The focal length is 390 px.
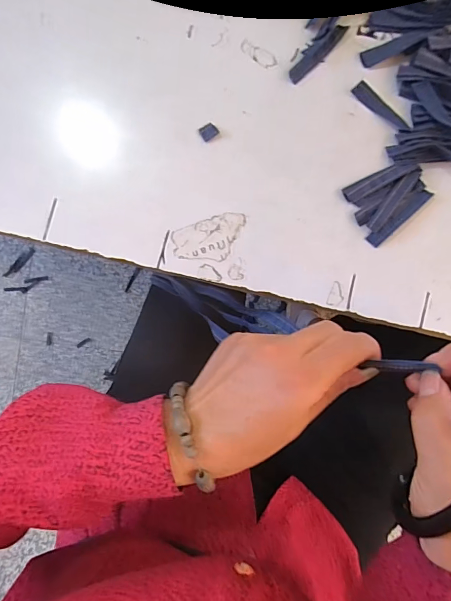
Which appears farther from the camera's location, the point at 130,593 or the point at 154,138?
the point at 154,138

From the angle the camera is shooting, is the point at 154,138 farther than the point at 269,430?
Yes

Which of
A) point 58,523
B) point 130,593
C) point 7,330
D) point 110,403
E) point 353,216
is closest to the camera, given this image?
point 130,593

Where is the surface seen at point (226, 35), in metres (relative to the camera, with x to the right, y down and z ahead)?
(0.001, -0.206, 0.303)

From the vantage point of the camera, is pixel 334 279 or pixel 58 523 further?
pixel 334 279

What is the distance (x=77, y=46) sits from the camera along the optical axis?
304 mm

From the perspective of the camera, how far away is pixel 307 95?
30.0 cm

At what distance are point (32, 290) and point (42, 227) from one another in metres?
0.878

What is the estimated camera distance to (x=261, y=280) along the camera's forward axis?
297mm

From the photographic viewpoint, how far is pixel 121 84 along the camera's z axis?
304mm

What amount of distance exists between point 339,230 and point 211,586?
9.84 inches

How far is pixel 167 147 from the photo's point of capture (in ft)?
0.992

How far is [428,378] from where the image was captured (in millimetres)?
225

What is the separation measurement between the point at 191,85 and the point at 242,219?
111 mm

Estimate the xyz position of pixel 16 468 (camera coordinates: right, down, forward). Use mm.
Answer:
(-117, 95, 220)

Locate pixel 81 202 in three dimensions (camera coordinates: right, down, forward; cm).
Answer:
(-11.1, -7.6, 30.3)

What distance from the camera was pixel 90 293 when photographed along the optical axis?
1.073m

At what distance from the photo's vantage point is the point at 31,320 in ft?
3.566

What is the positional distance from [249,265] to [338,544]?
1.164 ft

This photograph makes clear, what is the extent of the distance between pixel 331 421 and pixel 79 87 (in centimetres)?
45.2

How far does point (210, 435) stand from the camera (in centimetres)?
22.4

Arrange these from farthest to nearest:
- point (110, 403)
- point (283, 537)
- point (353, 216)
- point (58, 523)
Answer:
point (283, 537) → point (353, 216) → point (110, 403) → point (58, 523)

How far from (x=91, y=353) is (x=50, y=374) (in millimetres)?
123
